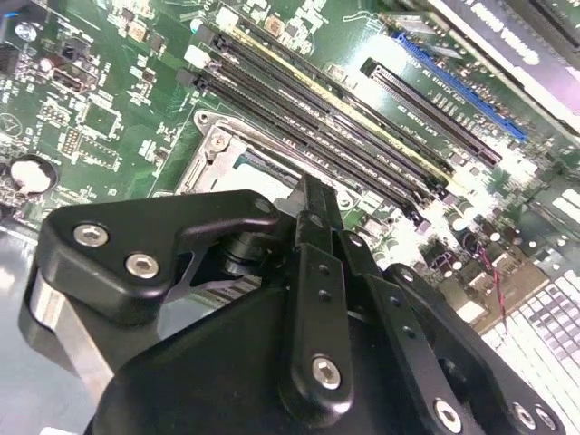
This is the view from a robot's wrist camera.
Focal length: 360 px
- direct distance pixel (x=410, y=325)–pixel (x=283, y=14) (meters): 0.149
- front-most of pixel (x=80, y=158), pixel (x=410, y=325): pixel (x=410, y=325)
- nearer the camera, pixel (x=139, y=343) or pixel (x=283, y=14): pixel (x=139, y=343)
- pixel (x=528, y=91) vs pixel (x=83, y=100) farther: pixel (x=83, y=100)
- camera-to-pixel (x=436, y=421) distance (meters): 0.062
